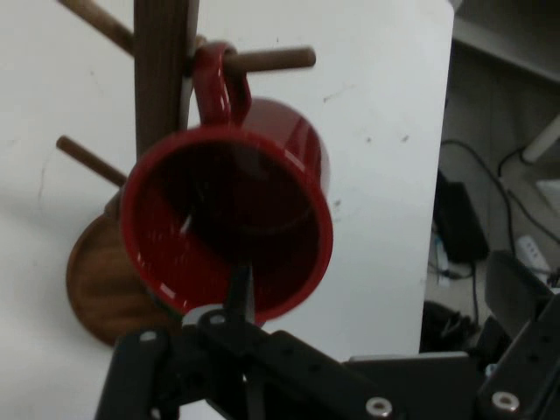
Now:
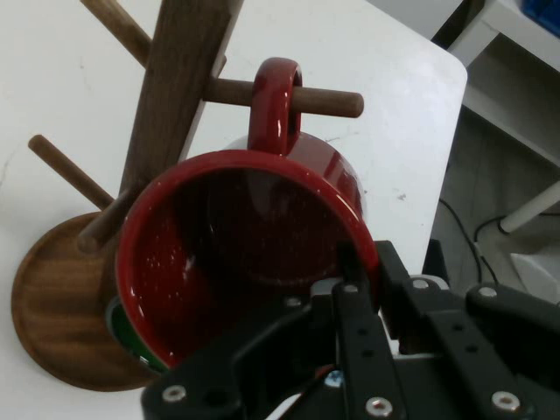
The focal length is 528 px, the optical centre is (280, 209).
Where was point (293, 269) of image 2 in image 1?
[293, 209]
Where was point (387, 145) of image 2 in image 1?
[383, 95]
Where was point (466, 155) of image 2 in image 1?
[477, 93]
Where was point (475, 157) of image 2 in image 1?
[486, 93]
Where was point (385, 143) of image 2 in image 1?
[381, 94]
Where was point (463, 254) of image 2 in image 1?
[489, 191]
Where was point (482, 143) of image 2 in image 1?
[491, 79]
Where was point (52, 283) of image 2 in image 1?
[98, 269]
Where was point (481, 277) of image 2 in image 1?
[511, 211]
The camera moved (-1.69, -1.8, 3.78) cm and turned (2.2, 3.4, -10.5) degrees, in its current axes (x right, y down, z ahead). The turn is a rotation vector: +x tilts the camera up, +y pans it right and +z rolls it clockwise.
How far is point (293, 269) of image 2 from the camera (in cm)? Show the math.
Match in image 1: (293, 209)
Lens distortion: small
Without the rotation = (293, 209) rotated by (-2.2, -3.4, 10.5) degrees = (260, 229)
Shift in y = 229 - 269 = -40 px
Pixels from centre = 229 - 209 = 20 px
Depth = (focal length * move down - pixels from centre * move ahead) / shift = (528 * (-1.8) - 20 * 3.78) / (-40) = (-950.4 - 75.6) / (-40) = -1026 / (-40) = 25.6 cm
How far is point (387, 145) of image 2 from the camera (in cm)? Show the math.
Match in image 1: (383, 95)
Lens distortion: small
Without the rotation = (383, 95) rotated by (-2.2, -3.4, 10.5) degrees = (367, 134)
Shift in x = 367 - 387 = -20 px
Pixels from centre = 367 - 280 = 87 px
Depth = (focal length * move right - pixels from centre * move ahead) / shift = (528 * (-1.69) - 87 * 3.78) / (-20) = (-892.32 - 328.86) / (-20) = -1221.18 / (-20) = 61.1 cm
